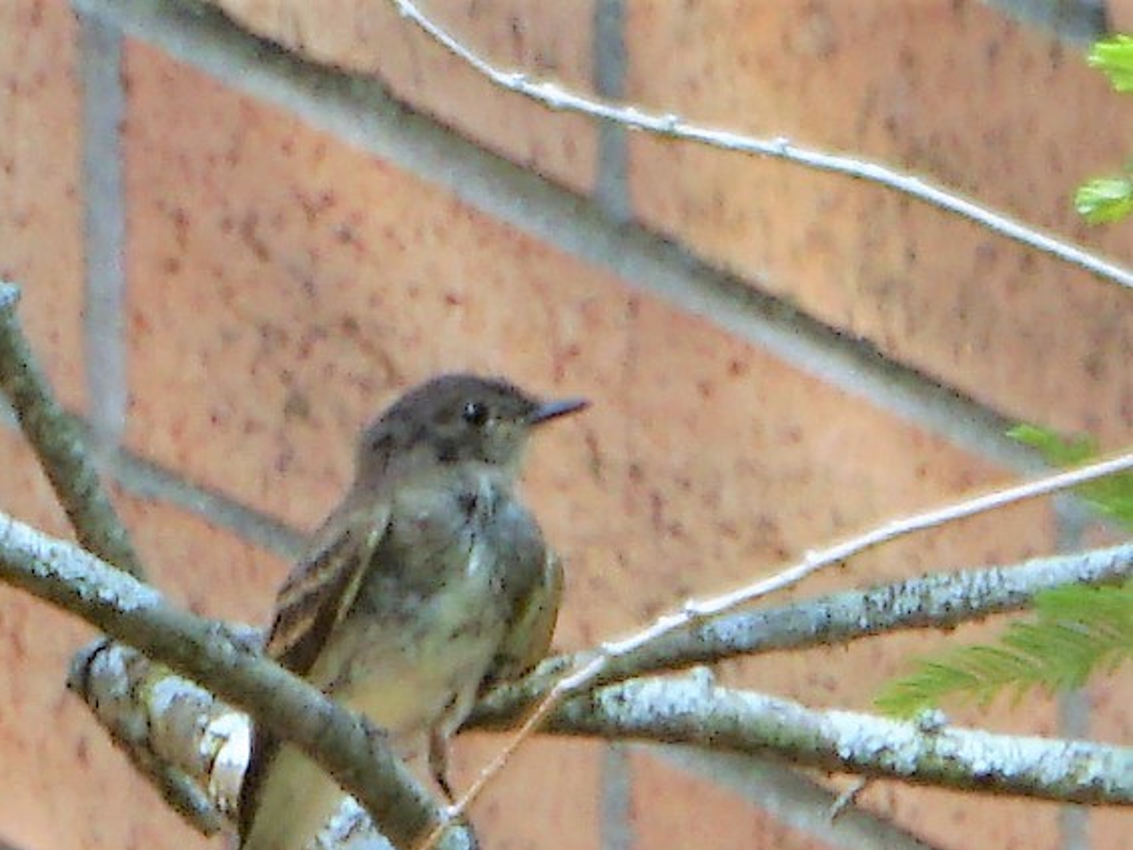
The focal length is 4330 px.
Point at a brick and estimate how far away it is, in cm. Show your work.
Pixel: (536, 317)
Opposite edges: (135, 197), (1049, 726)
Size in pixels = sqrt((1049 - 135)^2 + (726 - 197)^2) = 1056 px
Physical size: about 21.1 cm
Distance from the camera = focal length * physical size / size in pixels = 4330 * 21.1 / 1056 = 86.5 cm
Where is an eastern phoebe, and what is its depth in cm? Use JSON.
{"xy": [388, 640], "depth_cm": 91.7}
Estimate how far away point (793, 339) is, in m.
0.874
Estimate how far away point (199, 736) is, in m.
0.783
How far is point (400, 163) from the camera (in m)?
0.855
